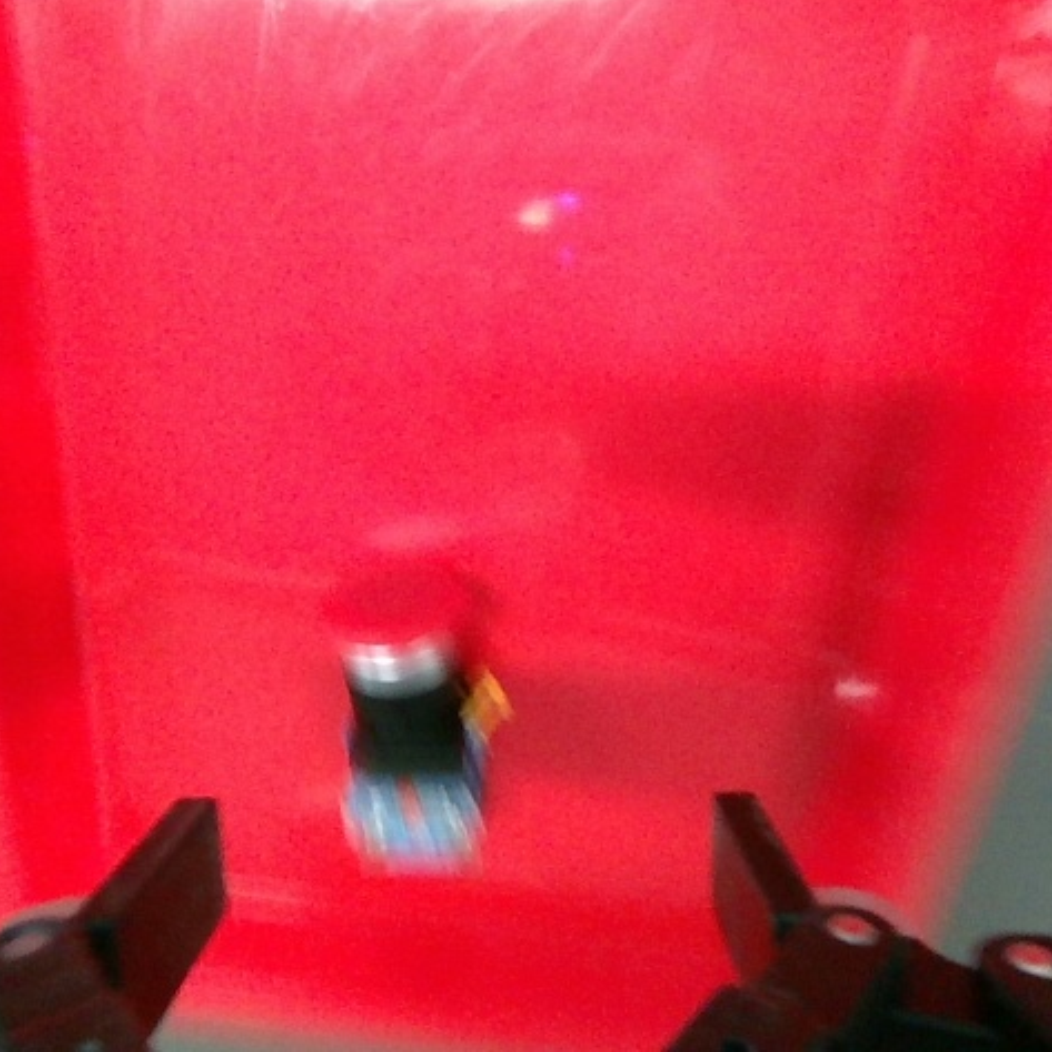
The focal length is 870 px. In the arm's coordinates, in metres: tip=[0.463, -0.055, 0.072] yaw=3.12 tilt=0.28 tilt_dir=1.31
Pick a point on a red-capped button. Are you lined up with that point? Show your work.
Red-capped button: at (412, 730)
Spot straight below the gripper: (505, 659)
Offset right in the image ≈ -0.022 m
Offset up in the image ≈ -0.008 m
Image right, in the arm's axes = (cos(yaw), sin(yaw)) = (cos(3.12), sin(3.12)) = (-1.000, 0.022)
Image up, in the arm's axes = (-sin(yaw), cos(yaw)) = (-0.022, -1.000)
Move = offset right × image right + offset up × image up = -0.022 × (-1.000, 0.022) + (-0.008) × (-0.022, -1.000) = (0.022, 0.008) m
New position = tip + move = (0.463, -0.055) + (0.022, 0.008) = (0.485, -0.047) m
Length of the move = √(0.022² + 0.008²) = 0.023 m
Lined up (within 0.02 m)? 0.023 ≥ 0.02, so no
